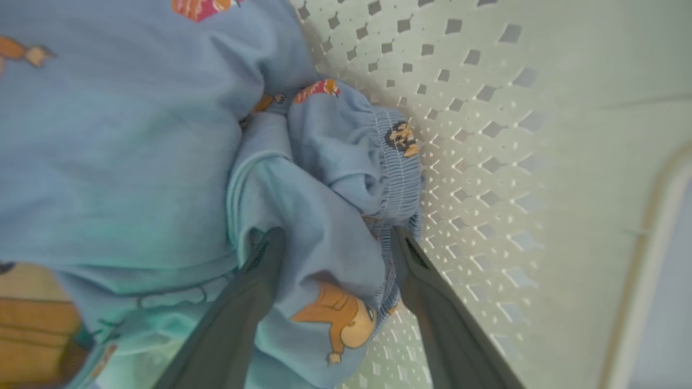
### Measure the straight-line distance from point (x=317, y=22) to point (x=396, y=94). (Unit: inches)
Roughly 2 in.

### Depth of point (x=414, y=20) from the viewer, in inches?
Roughly 4 in.

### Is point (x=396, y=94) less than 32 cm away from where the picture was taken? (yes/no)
Yes.

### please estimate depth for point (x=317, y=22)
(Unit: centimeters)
Roughly 14 cm.

